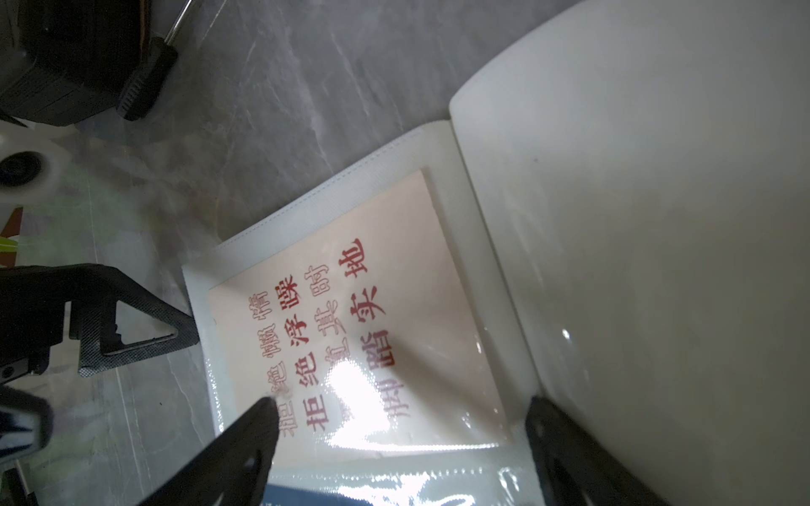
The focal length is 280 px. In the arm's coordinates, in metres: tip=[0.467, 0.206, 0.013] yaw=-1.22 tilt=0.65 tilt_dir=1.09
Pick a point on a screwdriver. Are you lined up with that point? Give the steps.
Screwdriver: at (144, 81)
Where the gripper would land, going straight down: (407, 410)
Gap right in the picture ≈ -0.178 m
Gap up in the picture ≈ 0.146 m
Picture right, in the arm's axes = (cos(yaw), sin(yaw)) = (cos(-1.22), sin(-1.22)) = (0.344, -0.939)
Picture up, in the arm's axes = (-sin(yaw), cos(yaw)) = (0.939, 0.344)
Move = gap right × picture right + gap up × picture up = -0.178 × (0.344, -0.939) + 0.146 × (0.939, 0.344) = (0.076, 0.217) m
New position = tip + move = (0.467, 0.206) + (0.076, 0.217) = (0.543, 0.423) m
Distance to move = √(0.076² + 0.217²) = 0.230 m
Lined up (within 0.02 m)? 0.230 ≥ 0.02, so no
